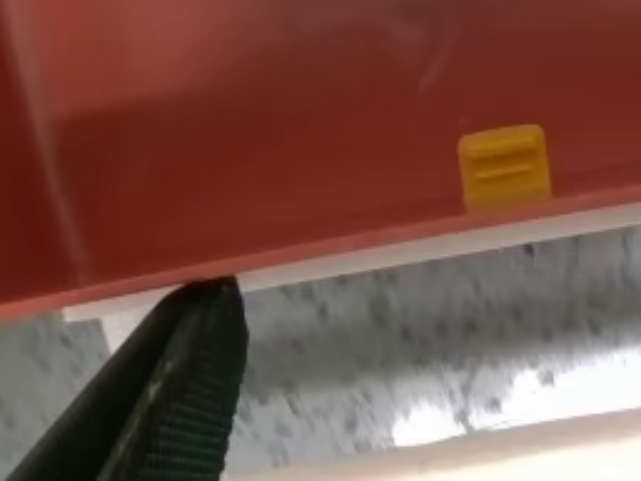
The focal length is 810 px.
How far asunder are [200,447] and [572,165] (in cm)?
10.9

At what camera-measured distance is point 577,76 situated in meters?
0.171

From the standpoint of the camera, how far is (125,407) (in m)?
0.094

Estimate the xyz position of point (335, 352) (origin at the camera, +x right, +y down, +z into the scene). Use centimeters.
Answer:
(0.4, 2.7, 19.2)

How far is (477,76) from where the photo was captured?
175 mm

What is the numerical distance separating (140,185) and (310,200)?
36 millimetres

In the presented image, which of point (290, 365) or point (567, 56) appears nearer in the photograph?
point (567, 56)

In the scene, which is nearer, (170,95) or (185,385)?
(185,385)

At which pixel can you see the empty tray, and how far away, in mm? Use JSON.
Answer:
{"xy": [450, 26], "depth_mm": 175}

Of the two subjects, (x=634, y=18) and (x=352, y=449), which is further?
(x=352, y=449)

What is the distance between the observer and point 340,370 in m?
0.193

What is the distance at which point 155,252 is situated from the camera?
0.588ft

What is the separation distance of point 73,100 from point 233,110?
3.5cm

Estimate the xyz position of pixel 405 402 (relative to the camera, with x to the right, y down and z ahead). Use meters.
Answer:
(0.020, 0.039, 0.191)

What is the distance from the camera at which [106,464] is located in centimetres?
8.5

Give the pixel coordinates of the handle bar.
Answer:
(549, 449)

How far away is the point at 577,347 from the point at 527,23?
7.4 cm

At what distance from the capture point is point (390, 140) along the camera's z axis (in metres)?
0.172

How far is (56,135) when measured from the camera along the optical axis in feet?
0.623
